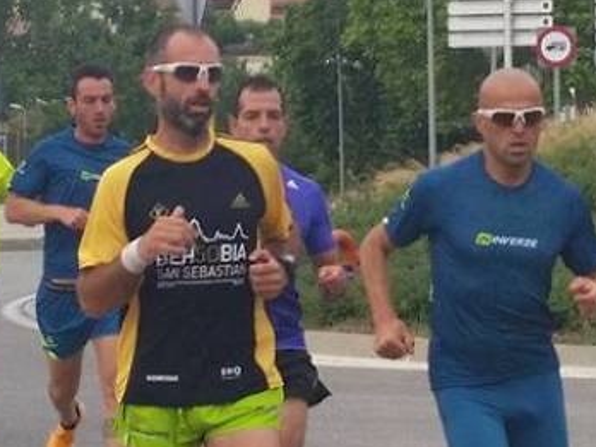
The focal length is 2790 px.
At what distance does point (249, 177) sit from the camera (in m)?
7.11

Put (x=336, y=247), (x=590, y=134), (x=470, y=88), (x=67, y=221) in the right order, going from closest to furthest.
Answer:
(x=336, y=247) < (x=67, y=221) < (x=590, y=134) < (x=470, y=88)

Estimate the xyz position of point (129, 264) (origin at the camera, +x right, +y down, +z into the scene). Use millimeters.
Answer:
(-413, 101, 6843)

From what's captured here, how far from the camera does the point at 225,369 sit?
7089mm

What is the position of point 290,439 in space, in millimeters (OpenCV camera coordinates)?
(-23, 650, 8416)

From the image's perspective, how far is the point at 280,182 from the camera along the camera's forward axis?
7.25m

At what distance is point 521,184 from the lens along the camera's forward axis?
777cm

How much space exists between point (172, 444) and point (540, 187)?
1.37 meters

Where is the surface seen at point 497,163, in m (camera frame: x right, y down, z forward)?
(0.56, -0.17, 7.78)

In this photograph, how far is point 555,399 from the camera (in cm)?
771

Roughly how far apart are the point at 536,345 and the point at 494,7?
1279 inches

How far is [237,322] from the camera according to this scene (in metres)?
7.13

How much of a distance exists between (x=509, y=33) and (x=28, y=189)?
27874 mm

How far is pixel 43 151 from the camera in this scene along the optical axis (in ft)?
38.0

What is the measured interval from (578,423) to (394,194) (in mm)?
12019

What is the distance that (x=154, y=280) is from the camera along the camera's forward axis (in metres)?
7.04

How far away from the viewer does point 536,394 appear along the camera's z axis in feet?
25.1

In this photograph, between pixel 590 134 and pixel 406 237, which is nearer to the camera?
pixel 406 237

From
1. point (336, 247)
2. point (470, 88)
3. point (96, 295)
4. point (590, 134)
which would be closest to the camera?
point (96, 295)

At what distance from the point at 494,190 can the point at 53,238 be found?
13.6 ft

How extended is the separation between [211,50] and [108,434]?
20.7 feet

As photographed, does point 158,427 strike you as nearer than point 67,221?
Yes
